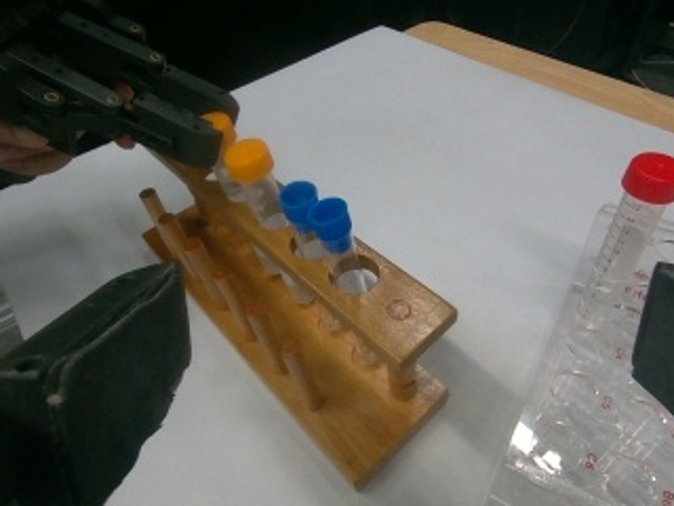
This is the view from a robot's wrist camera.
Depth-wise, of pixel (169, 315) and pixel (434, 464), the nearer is pixel (169, 315).
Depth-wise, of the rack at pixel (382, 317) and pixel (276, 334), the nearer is the rack at pixel (382, 317).
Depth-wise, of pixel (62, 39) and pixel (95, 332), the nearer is pixel (95, 332).
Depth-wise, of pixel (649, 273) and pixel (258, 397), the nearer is pixel (649, 273).
